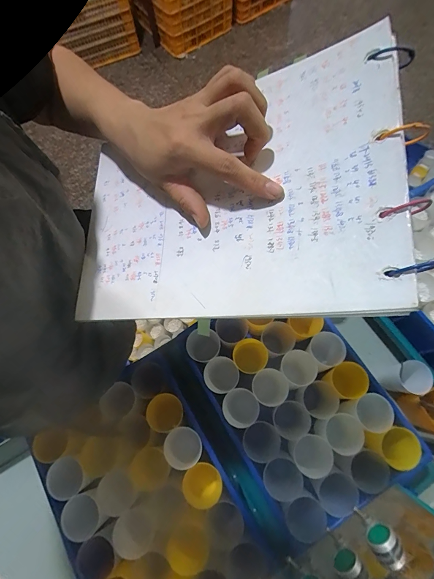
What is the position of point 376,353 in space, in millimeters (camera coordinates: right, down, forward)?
(361, 146, 685)

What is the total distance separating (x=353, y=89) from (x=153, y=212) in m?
0.183

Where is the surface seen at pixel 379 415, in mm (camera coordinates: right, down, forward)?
(282, 219, 527)

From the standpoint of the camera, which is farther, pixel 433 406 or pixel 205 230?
pixel 433 406

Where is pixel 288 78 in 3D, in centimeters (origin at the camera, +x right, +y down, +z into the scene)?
(5.7, -16.6, 23.9)

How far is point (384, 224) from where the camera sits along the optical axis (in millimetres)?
182

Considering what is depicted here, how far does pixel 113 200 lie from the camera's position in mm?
319

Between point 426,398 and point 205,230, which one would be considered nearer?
point 205,230

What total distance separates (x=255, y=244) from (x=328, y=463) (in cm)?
45.6

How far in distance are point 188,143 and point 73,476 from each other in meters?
0.538

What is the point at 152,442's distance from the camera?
54.0 centimetres

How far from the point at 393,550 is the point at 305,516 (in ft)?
0.789

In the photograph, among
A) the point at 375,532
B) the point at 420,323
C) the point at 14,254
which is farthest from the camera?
the point at 420,323

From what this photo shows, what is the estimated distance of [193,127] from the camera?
22.9 centimetres

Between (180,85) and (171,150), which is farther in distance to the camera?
(180,85)

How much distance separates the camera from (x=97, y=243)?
12.43 inches

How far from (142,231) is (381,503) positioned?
0.409 m

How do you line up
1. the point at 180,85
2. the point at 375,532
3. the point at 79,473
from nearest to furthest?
the point at 375,532, the point at 79,473, the point at 180,85

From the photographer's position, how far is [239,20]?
1.679 metres

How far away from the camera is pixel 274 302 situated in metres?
0.211

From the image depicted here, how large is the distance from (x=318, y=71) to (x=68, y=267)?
10.55 inches

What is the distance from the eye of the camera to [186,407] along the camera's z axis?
21.18 inches

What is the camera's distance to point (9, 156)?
0.223 metres
